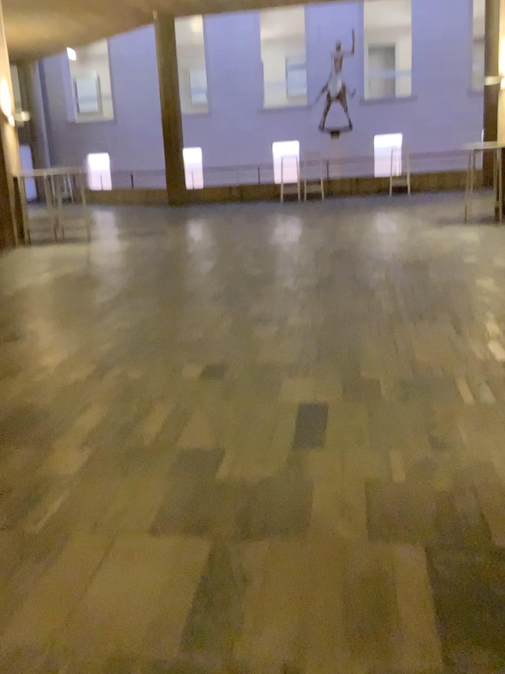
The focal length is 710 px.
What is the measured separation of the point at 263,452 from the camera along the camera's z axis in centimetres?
318

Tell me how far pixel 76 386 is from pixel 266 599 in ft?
7.76

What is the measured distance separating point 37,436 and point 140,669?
1.83m

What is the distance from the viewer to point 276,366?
4381 millimetres

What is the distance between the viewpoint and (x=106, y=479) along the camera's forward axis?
2991mm

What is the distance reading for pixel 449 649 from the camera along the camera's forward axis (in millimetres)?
1913

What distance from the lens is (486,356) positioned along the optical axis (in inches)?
171

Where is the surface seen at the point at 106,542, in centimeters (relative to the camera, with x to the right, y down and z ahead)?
(-51, 73, 251)

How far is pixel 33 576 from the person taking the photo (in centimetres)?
232

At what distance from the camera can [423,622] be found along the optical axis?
6.63 feet

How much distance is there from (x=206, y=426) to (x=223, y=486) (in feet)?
2.12

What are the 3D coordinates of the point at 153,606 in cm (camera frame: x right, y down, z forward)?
(-30, 80, 214)

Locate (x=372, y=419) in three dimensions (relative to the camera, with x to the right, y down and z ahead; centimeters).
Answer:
(59, 40, 348)

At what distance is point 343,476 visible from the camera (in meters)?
2.92

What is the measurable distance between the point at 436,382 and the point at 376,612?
6.74 feet

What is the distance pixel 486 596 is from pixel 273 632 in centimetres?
64

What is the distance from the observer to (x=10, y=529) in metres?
2.62
